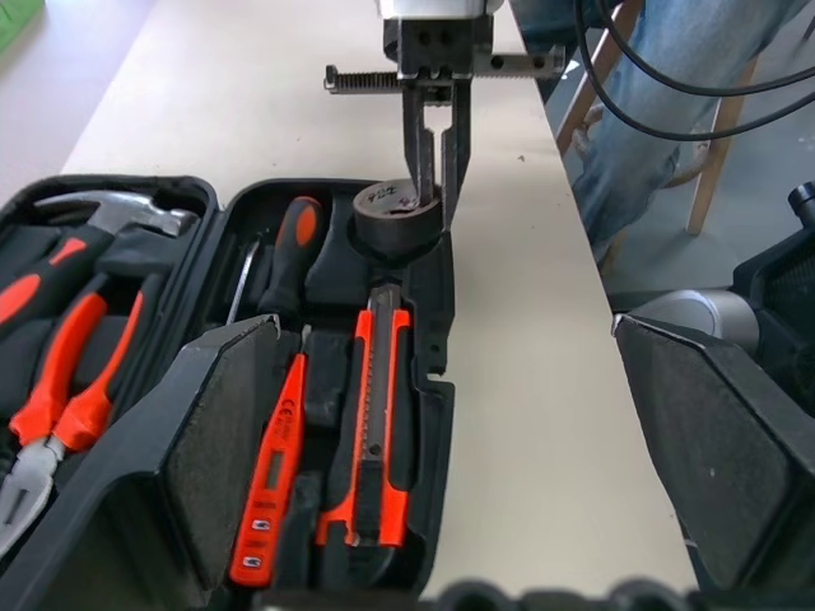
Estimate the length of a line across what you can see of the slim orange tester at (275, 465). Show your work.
True size ≈ 10.2 cm
Edges: (248, 585), (302, 352)
Apparent size = sqrt((302 - 248)^2 + (585 - 352)^2) = 239 px
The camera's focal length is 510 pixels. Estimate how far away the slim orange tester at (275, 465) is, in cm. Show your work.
Depth = focal length * true size / apparent size = 510 * 10.2 / 239 = 21.8 cm
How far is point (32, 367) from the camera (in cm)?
24.1
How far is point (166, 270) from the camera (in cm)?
27.6
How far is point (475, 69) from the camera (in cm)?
24.2
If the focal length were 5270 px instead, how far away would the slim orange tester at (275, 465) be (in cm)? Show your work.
Depth = focal length * true size / apparent size = 5270 * 10.2 / 239 = 224.9 cm
